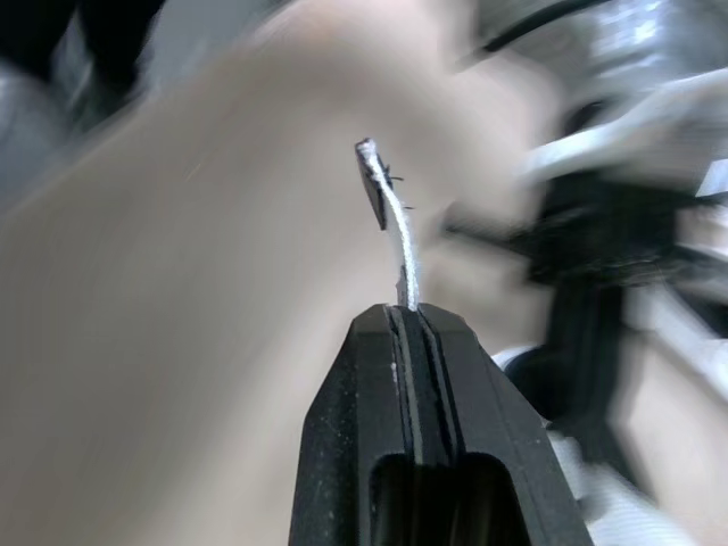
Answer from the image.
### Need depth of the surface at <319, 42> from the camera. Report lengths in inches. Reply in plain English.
About 10.5 inches from the camera.

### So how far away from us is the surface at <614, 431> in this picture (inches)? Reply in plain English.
It's 5.5 inches away.

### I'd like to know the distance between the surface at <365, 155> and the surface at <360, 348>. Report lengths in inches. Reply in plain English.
My estimate is 3.0 inches.

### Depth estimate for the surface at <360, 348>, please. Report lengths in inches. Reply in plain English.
Approximately 2.8 inches.

